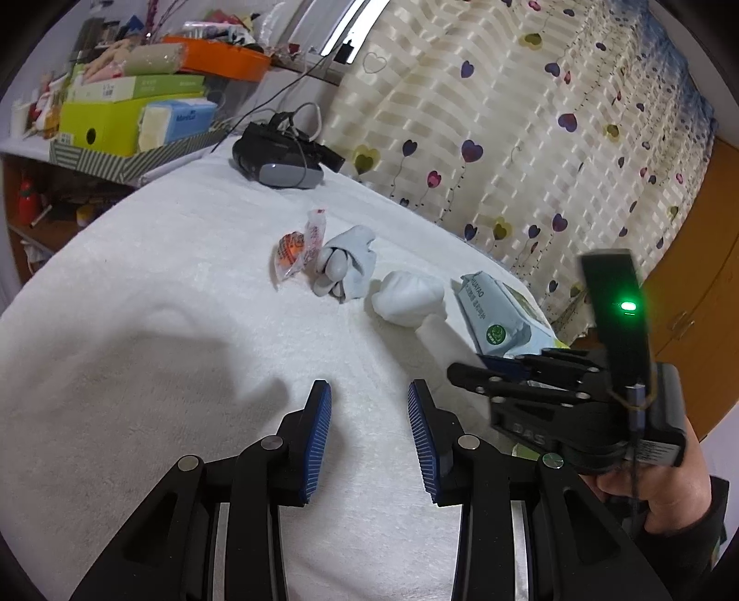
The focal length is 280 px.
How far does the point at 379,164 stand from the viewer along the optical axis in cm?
62.4

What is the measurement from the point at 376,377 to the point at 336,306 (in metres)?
0.074

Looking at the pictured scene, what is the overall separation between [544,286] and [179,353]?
1098 millimetres

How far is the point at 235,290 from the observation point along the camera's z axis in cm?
20.4

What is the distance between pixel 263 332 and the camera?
0.191 metres

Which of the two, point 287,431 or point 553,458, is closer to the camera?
point 553,458

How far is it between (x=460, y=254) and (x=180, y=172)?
50.0 centimetres

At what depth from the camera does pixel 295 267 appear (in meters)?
0.224

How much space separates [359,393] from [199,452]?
0.114m

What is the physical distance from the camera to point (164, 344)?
0.470ft

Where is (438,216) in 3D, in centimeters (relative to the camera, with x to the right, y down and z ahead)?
(20.5, -28.9, 79.0)

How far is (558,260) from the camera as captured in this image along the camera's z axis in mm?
851

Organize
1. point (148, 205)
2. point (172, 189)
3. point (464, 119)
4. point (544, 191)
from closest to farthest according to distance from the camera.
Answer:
point (148, 205) → point (172, 189) → point (464, 119) → point (544, 191)

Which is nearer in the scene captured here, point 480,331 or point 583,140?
point 480,331

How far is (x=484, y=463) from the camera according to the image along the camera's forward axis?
6.6 centimetres

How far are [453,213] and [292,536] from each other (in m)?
0.815

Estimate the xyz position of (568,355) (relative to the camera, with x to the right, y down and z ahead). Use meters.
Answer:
(0.155, 0.032, 0.180)

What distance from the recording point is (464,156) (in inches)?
26.24

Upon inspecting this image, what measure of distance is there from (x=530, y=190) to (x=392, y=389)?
787 mm

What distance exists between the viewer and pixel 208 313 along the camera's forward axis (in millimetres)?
177

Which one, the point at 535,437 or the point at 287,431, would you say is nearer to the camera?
the point at 287,431

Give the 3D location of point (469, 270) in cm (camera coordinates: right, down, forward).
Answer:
(18.6, -8.1, 49.7)

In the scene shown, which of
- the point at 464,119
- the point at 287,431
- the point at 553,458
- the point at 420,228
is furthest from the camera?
the point at 464,119
